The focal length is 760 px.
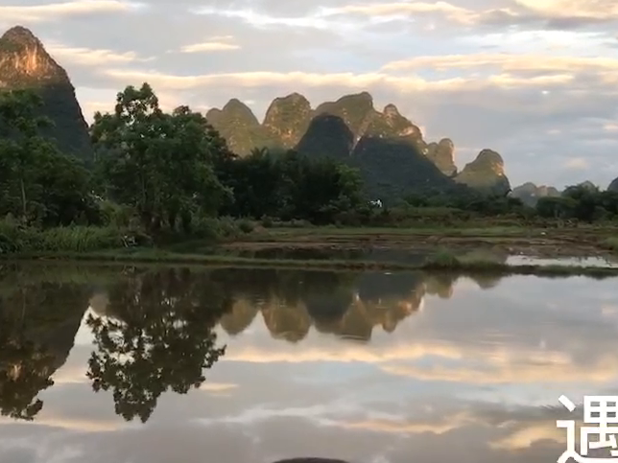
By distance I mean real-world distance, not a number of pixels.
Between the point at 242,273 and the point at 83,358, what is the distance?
336 inches

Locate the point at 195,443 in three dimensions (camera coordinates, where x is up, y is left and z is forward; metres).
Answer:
(-1.53, 0.82, 5.50)

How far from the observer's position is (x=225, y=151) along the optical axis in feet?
128

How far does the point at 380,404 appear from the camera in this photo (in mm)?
6685

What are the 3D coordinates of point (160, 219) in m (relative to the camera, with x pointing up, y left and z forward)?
(0.39, 4.69, 24.00)

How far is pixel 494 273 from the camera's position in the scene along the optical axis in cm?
1712

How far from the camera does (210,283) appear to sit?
15.2 meters

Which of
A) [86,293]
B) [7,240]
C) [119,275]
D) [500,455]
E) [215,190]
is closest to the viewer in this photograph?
[500,455]

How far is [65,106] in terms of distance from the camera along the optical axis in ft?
202

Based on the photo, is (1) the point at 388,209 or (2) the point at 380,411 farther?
(1) the point at 388,209

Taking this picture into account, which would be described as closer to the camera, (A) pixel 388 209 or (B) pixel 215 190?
(B) pixel 215 190

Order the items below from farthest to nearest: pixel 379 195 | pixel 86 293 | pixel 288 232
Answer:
1. pixel 379 195
2. pixel 288 232
3. pixel 86 293

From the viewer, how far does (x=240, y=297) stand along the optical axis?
13.3 metres

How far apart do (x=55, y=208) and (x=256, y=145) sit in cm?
5558

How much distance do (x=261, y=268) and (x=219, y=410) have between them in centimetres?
1145

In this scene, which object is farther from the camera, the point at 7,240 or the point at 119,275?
the point at 7,240

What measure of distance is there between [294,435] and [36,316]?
21.1 feet

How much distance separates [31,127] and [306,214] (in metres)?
18.2

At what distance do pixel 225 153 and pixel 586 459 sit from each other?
34542 mm

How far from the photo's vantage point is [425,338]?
9786 mm

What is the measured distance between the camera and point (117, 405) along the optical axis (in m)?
6.52

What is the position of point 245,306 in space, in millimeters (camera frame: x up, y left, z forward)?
(-1216, 1039, 12385)

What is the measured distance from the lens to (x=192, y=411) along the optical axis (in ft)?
20.9
